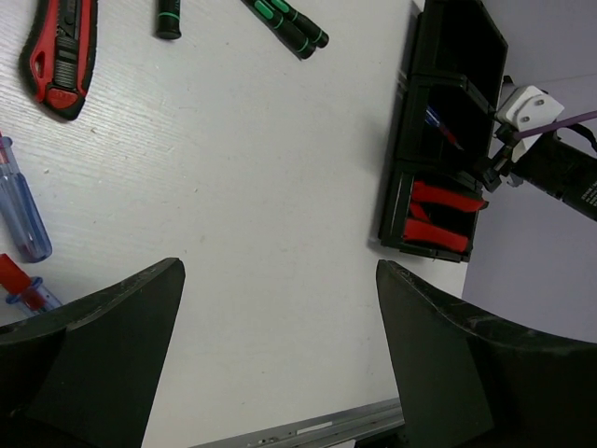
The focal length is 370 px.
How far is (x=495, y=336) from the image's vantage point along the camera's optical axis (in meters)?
0.072

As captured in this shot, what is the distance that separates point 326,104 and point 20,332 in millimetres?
406

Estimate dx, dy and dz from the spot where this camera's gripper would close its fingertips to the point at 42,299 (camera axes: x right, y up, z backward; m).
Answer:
(-0.163, -0.032, -0.096)

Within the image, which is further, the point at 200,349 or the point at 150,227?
the point at 200,349

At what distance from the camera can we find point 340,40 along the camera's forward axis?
1.422ft

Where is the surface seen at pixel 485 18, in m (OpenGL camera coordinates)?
(0.281, 0.303, -0.524)

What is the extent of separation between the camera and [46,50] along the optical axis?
0.752ft

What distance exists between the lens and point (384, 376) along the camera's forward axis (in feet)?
1.967

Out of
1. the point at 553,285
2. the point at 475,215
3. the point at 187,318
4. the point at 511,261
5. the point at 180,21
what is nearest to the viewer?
the point at 180,21

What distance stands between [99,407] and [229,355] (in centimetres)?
30.4

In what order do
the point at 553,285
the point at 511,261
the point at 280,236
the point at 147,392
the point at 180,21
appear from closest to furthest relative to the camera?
the point at 147,392, the point at 180,21, the point at 280,236, the point at 553,285, the point at 511,261

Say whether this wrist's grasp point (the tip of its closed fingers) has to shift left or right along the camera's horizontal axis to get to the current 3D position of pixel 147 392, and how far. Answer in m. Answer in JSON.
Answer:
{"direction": "left", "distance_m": 0.041}

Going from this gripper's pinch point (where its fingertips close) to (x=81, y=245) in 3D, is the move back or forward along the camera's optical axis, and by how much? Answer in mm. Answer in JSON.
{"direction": "forward", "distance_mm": 122}

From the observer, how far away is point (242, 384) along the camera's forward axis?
394 millimetres

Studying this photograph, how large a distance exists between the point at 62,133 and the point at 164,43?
0.109 meters

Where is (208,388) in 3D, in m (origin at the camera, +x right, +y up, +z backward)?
(-0.083, -0.161, -0.365)

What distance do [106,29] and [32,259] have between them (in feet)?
0.567

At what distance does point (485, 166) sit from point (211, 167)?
323mm

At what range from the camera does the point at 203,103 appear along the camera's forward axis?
1.066 ft

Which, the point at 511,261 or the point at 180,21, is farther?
the point at 511,261

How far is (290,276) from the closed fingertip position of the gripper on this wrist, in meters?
0.278

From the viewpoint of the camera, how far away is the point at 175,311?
14.4 cm

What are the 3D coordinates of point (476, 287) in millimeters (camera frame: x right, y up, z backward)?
(425, -139, -836)

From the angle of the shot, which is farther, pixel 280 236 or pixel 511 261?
pixel 511 261

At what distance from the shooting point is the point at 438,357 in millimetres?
87

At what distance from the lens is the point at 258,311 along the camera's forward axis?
1.303 ft

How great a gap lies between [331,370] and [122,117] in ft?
1.311
